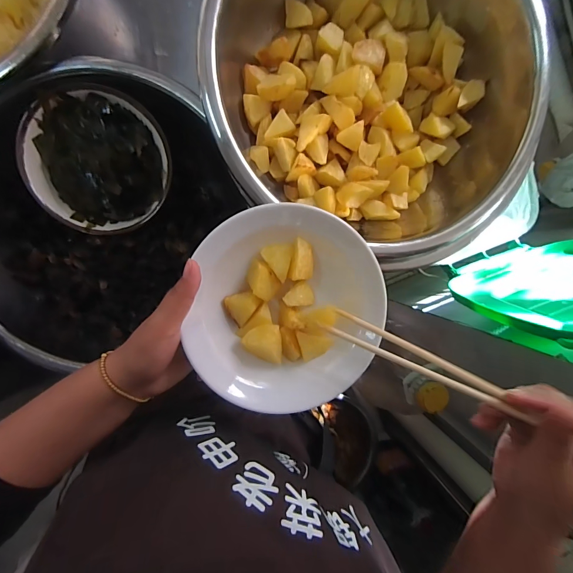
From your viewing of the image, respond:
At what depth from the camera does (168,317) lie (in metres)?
0.250

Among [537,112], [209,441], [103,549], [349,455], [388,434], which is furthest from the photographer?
[388,434]

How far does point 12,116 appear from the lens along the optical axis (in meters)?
0.426

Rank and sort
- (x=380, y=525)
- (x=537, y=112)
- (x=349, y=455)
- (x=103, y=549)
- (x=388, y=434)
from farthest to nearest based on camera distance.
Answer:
(x=388, y=434) → (x=380, y=525) → (x=349, y=455) → (x=537, y=112) → (x=103, y=549)

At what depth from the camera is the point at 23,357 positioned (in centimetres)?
44.1

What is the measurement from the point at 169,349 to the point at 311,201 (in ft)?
0.919

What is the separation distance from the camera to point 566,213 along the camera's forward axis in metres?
1.142

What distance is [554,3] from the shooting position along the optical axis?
51.01 inches

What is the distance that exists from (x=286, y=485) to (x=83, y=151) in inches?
17.70

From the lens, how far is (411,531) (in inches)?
40.93

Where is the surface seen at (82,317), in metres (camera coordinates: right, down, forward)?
(-0.311, 0.047, 0.520)

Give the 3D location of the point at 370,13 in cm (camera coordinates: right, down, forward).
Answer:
(10.5, -34.2, 42.6)

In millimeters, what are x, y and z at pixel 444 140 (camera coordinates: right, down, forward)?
(220, -203, 474)

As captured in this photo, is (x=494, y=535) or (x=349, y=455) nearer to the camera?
(x=494, y=535)

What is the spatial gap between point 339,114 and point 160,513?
431 millimetres

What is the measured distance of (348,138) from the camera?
0.424 meters

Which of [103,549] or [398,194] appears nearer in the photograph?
[103,549]

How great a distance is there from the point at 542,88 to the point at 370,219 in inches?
9.32

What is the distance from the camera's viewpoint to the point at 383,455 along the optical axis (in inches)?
46.50

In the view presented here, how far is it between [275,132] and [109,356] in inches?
12.74

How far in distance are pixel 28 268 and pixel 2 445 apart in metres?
0.308

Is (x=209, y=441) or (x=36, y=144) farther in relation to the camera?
(x=36, y=144)

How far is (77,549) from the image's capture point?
17.6cm
